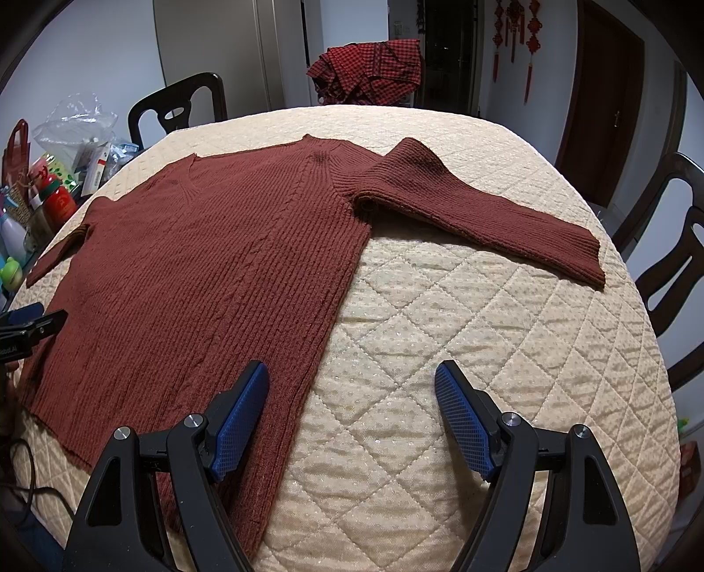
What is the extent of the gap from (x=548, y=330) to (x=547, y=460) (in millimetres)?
95

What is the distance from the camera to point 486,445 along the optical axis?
64 millimetres

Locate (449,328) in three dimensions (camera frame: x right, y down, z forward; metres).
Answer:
(0.052, 0.017, 0.133)

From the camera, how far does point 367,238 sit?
0.174 m

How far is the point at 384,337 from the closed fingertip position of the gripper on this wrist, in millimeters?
23

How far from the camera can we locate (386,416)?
10.7 centimetres

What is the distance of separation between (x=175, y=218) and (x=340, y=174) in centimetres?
16.2

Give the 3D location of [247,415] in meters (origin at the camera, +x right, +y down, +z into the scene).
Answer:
(-0.038, 0.044, 0.089)

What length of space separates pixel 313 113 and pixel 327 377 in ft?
1.751

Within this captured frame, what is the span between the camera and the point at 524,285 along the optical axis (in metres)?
0.148

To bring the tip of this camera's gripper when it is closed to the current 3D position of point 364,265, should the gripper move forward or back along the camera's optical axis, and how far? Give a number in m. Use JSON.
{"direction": "forward", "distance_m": 0.035}

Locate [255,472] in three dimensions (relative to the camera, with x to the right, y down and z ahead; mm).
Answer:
(-37, 70, 86)

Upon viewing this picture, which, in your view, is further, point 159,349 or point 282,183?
point 282,183

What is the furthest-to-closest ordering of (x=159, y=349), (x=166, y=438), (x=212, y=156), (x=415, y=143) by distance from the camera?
(x=212, y=156) → (x=415, y=143) → (x=159, y=349) → (x=166, y=438)

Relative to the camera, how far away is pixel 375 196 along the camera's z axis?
0.174 metres

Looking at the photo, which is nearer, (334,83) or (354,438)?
(354,438)

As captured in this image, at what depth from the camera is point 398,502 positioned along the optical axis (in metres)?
0.082

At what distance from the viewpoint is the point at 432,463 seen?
0.091 metres

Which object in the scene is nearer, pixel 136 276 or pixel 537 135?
pixel 136 276

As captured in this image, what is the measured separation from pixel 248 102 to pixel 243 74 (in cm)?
14.2

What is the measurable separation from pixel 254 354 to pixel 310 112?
538mm

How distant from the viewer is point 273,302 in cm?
14.0

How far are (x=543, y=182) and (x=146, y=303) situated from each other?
41.2cm

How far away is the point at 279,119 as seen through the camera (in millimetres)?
453

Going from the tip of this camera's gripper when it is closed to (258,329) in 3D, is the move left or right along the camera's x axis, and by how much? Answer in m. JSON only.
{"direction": "left", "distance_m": 0.046}

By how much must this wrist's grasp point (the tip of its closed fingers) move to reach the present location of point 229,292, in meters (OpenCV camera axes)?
(-0.070, -0.039, 0.017)

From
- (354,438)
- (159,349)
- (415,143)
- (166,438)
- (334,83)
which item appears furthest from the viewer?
(334,83)
